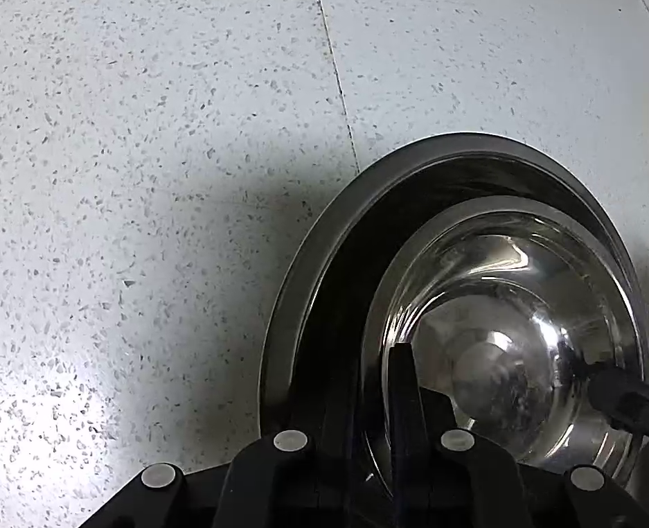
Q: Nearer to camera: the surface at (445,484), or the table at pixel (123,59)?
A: the surface at (445,484)
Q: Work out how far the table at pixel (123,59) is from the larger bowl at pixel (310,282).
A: about 0.128 m
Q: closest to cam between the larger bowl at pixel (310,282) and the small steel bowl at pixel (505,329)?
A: the larger bowl
